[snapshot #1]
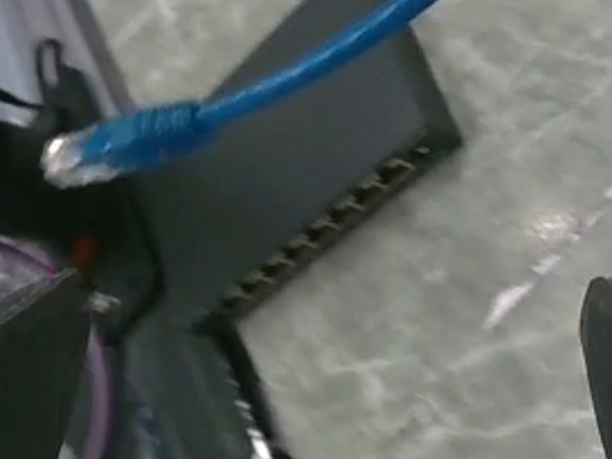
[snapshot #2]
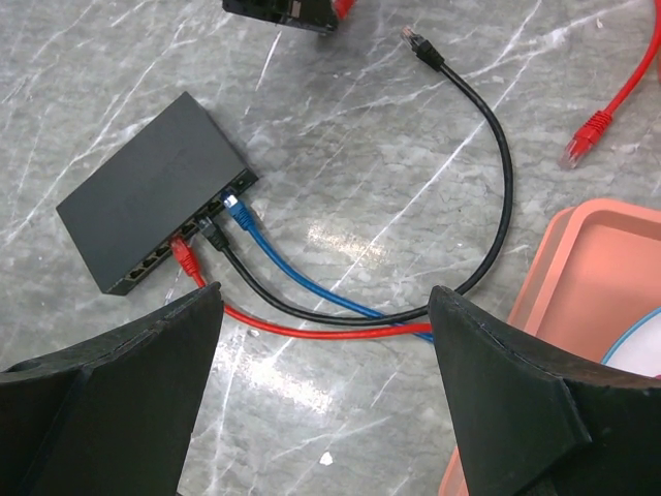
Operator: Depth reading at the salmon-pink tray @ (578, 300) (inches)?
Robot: Approx. 10 in.
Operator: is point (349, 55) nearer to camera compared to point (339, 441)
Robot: No.
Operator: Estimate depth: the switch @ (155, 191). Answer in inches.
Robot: Approx. 13 in.
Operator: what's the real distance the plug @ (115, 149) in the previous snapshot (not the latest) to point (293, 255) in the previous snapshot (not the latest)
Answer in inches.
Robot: Approx. 7 in.
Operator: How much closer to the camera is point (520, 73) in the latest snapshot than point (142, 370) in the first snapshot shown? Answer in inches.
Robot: 6 in.
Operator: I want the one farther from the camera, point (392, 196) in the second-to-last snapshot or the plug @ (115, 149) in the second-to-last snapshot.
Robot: Point (392, 196) in the second-to-last snapshot.
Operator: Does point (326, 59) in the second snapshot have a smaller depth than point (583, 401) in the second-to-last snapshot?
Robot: No.
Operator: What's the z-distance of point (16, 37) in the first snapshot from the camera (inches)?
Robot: Approx. 26 in.
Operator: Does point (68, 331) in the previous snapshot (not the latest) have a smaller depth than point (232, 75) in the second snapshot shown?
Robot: Yes.
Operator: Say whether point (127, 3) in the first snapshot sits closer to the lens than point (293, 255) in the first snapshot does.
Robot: No.
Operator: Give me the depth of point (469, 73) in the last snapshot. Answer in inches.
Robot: Approx. 13 in.
